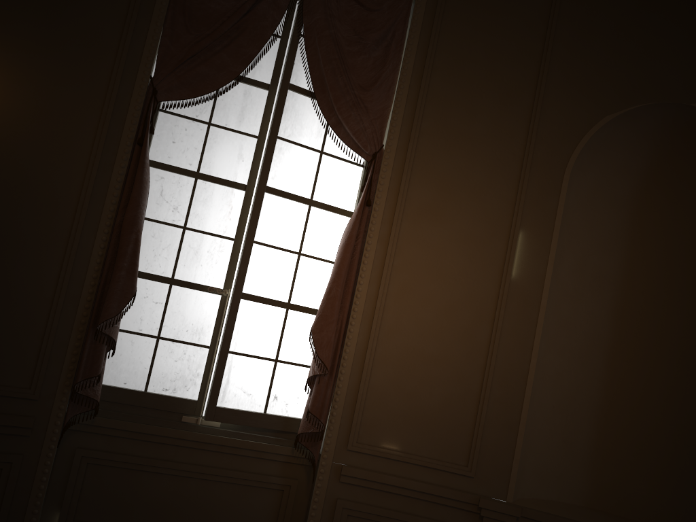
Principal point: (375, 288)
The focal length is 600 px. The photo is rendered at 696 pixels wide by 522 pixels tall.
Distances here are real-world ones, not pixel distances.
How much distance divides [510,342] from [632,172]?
4.32 feet

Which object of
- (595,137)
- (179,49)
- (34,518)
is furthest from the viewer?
(595,137)

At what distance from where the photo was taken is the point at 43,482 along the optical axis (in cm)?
292

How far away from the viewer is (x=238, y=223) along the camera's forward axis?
11.4 feet

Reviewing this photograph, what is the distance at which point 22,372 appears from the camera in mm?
2880

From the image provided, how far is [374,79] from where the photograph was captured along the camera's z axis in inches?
137

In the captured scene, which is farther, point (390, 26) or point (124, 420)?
point (390, 26)

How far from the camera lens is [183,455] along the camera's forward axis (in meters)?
3.35

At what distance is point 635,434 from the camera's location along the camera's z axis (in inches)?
135

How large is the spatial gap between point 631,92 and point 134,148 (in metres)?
2.68

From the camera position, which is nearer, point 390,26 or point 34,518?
point 34,518

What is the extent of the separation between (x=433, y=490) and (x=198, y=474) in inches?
51.3

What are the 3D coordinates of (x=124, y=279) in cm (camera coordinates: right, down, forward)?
(-123, -4, 295)

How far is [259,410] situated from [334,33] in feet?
7.24

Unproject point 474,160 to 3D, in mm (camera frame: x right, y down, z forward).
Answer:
(561, -736, 3444)

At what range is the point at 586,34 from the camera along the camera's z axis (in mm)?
3440

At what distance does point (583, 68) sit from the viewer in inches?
135

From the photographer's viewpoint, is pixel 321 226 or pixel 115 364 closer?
pixel 115 364

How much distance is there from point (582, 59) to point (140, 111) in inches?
96.1

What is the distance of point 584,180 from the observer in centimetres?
354

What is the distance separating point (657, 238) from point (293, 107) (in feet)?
7.47

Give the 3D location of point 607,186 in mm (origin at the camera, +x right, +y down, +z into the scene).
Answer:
(1391, -615, 3624)

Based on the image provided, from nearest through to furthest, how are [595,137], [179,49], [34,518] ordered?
[34,518] < [179,49] < [595,137]
